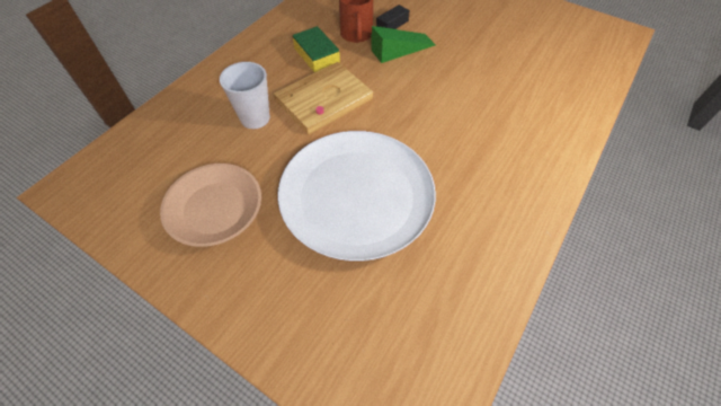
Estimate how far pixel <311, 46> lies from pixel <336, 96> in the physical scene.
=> 13 centimetres
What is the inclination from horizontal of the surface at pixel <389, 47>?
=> 90 deg
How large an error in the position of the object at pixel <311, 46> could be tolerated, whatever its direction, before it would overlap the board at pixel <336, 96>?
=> 1 centimetre
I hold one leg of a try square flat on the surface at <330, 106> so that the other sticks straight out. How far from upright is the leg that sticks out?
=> 1 deg
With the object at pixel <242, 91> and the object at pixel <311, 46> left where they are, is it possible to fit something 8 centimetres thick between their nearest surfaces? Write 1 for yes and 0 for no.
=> 1
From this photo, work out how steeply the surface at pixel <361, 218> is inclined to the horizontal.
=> 0 deg
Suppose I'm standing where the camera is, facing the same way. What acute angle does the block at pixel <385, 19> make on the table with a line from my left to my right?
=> 44 deg
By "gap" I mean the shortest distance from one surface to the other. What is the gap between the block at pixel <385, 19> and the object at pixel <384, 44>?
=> 3 centimetres
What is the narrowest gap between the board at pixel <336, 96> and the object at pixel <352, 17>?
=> 6 centimetres
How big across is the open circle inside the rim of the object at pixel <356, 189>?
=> 23 centimetres
